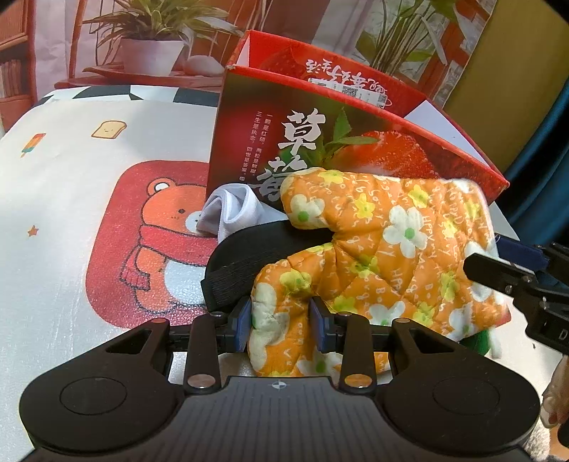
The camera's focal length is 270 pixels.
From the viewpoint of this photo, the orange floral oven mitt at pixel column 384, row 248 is 0.14m away.
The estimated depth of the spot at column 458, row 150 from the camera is 0.17m.
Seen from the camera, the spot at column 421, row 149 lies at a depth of 0.17m.
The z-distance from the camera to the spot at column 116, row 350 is 0.07m.
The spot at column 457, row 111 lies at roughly 0.50m from the camera.
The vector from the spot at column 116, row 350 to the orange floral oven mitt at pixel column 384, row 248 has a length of 0.13m.
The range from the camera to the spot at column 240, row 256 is 0.15m.
